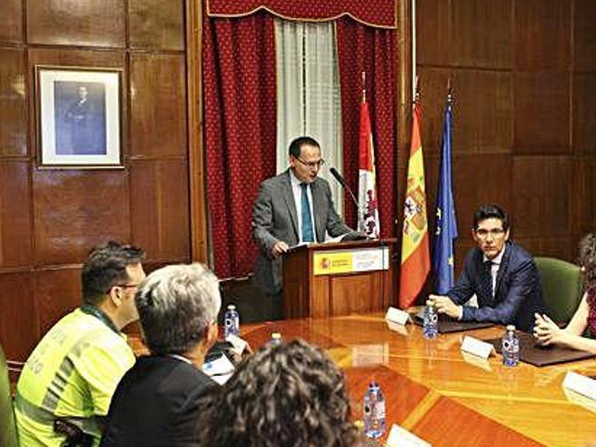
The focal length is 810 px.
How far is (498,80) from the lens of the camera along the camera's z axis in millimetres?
5781

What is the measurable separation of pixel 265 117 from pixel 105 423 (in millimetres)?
3355

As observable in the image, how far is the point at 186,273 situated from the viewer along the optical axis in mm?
2024

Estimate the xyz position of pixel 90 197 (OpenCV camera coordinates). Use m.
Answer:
(-1.20, -0.15, 4.77)

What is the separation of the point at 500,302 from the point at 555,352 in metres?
0.83

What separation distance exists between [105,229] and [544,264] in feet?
8.22

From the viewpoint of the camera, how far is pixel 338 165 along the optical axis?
5431mm

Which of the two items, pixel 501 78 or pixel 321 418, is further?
pixel 501 78

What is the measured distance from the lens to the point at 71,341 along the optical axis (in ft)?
7.49

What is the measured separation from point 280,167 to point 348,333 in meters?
2.05

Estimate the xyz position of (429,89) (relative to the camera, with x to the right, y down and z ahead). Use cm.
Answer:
(91, -92, 556)

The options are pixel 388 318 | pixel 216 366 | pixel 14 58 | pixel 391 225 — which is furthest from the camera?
pixel 391 225

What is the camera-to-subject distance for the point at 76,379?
225cm

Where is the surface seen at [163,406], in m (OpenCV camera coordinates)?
(-0.29, 0.40, 1.79)

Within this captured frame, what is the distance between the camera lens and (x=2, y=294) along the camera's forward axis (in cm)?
463

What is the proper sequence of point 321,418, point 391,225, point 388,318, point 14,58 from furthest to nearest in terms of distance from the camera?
point 391,225 → point 14,58 → point 388,318 → point 321,418

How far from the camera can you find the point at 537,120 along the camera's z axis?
5919 mm

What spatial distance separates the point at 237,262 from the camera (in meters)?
5.09

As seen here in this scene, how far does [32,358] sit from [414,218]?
330 centimetres

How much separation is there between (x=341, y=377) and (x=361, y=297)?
2610 mm

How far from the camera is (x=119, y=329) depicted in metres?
2.54

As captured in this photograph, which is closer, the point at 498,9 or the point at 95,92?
the point at 95,92

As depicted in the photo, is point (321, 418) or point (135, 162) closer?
point (321, 418)
